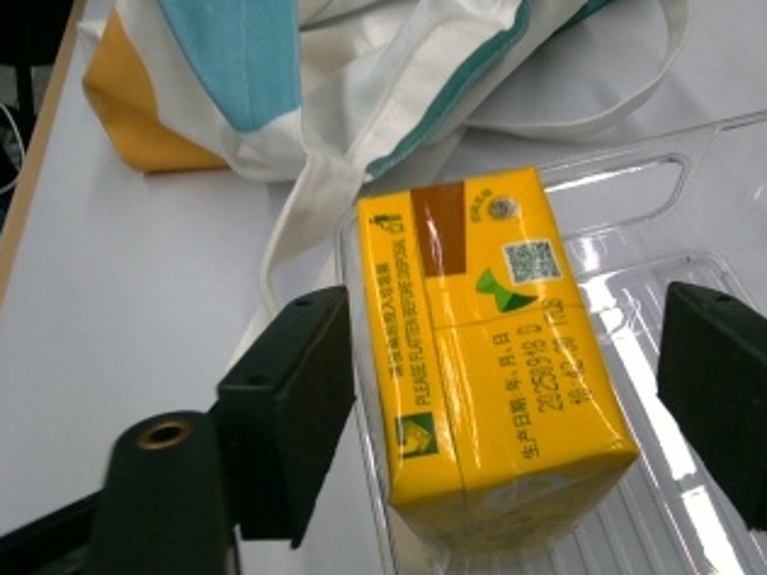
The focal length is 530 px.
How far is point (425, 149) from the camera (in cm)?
28.2
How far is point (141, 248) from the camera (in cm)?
25.6
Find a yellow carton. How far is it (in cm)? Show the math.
Location: (491, 357)
Opposite edges: (379, 383), (596, 340)
Span in pixels = sqrt((596 - 379)^2 + (383 - 340)^2) = 221 px
Actual span: about 3.8 cm
Depth = focal length * actual span / span in pixels = 530 * 3.8 / 221 = 9.1 cm
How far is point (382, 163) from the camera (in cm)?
21.2
